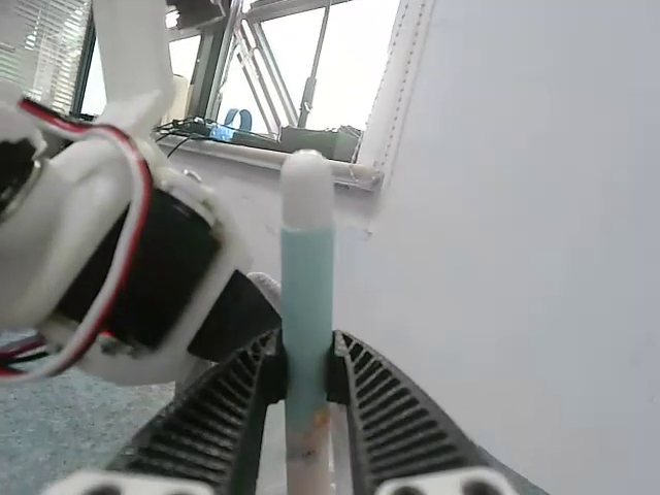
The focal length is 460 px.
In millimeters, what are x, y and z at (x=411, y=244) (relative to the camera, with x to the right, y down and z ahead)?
(100, -4, 646)

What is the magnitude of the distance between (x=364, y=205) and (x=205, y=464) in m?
0.662

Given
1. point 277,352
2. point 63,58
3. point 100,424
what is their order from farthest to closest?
point 63,58 > point 100,424 > point 277,352

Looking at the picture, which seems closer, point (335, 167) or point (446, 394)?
point (446, 394)

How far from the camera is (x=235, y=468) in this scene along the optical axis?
0.079 metres

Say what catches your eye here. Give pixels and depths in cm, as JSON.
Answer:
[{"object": "pen", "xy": [307, 278], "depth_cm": 11.2}]

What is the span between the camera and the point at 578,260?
1.579ft

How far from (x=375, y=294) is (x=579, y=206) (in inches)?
11.68

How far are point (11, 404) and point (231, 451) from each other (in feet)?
1.352

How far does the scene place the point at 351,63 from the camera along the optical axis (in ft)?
3.333

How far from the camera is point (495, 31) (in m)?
0.598

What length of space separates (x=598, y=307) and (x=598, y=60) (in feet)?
0.861

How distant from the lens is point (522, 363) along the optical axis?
506 mm

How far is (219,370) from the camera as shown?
0.334 ft

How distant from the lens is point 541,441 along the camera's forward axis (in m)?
0.477

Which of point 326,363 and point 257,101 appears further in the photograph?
point 257,101

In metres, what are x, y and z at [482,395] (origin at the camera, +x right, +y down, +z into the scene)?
(0.161, 0.168, 0.532)

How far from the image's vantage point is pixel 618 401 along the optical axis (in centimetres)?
43.3
